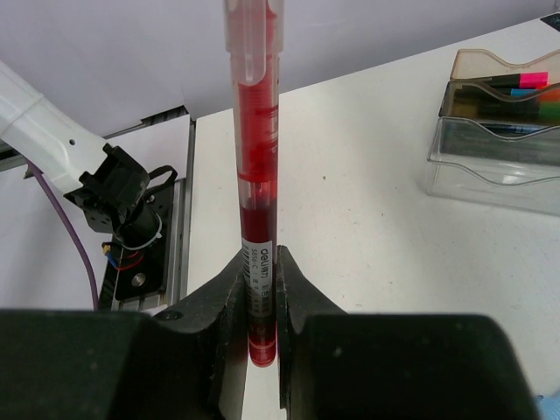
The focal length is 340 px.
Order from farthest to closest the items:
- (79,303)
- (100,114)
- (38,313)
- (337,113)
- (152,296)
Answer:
(100,114) → (337,113) → (79,303) → (152,296) → (38,313)

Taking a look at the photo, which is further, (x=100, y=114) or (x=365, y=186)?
(x=100, y=114)

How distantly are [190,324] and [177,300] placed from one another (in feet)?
1.297

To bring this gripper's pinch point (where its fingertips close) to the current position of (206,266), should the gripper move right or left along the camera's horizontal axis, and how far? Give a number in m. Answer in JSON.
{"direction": "left", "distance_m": 0.092}

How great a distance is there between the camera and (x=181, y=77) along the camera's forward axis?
2.173 ft

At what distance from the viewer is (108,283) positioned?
476 millimetres

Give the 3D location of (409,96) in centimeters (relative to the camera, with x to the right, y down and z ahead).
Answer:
(21.6, -19.8, 56.8)

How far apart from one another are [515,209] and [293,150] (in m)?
0.316

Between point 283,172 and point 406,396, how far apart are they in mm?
506

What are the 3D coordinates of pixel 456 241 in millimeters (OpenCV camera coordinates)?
(202, 31, 390)

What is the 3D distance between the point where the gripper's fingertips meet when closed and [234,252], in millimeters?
314

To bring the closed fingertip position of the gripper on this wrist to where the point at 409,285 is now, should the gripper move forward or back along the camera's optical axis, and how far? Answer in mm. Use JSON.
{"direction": "forward", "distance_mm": 223}

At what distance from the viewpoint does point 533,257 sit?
1.173 ft

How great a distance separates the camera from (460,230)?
1.303 ft

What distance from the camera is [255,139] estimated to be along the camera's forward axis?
74 millimetres

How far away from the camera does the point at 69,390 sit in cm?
3.0

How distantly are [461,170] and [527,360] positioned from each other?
0.200 m

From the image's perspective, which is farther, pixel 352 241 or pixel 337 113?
pixel 337 113

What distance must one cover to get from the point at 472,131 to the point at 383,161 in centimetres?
11.7

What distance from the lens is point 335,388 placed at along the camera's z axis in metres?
0.030

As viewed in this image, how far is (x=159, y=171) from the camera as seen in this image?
0.536 m

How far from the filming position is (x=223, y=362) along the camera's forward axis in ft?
0.223

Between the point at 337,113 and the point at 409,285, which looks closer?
the point at 409,285

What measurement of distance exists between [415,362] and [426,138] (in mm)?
527

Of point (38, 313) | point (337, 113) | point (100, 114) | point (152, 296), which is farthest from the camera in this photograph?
point (100, 114)

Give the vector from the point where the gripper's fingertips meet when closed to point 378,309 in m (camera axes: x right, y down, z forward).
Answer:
(0.111, 0.084, 0.215)

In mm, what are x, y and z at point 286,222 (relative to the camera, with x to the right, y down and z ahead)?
(9, 10, 467)
